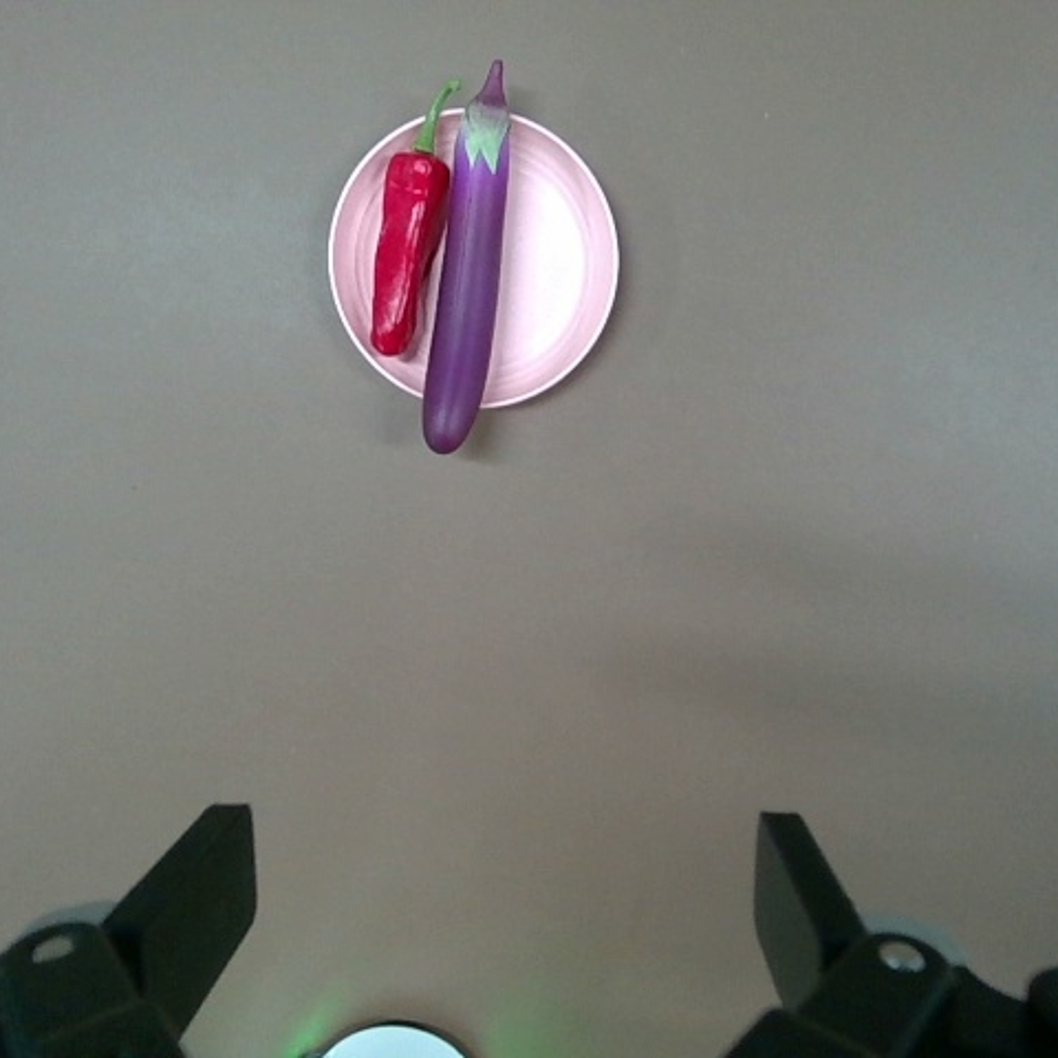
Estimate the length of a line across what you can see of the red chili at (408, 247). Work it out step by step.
Actual span ≈ 15.9 cm
Edges: (395, 353), (426, 114)
Span in pixels = √((426 - 395)² + (353 - 114)²) = 241 px
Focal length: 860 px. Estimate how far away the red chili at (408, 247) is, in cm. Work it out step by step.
Depth = focal length × actual span / span in pixels = 860 × 15.9 / 241 = 56.7 cm
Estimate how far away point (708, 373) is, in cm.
62.1
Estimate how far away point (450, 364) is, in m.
0.562
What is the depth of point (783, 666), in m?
0.659
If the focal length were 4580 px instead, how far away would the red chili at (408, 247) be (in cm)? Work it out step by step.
Depth = focal length × actual span / span in pixels = 4580 × 15.9 / 241 = 302.2 cm
